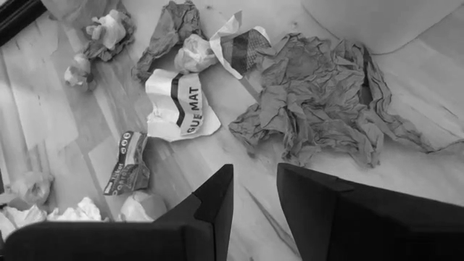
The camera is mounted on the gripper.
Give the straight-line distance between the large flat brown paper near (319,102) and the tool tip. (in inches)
around 6.8 inches
